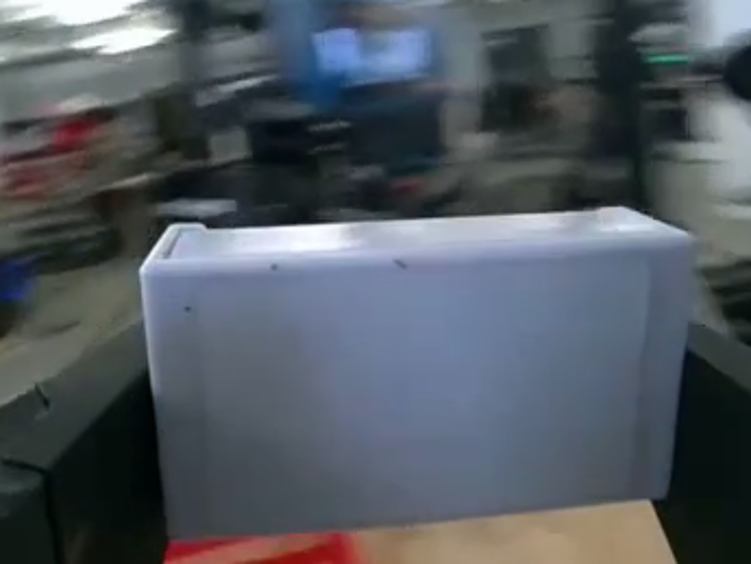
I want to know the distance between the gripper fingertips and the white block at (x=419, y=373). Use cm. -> 3.2 cm
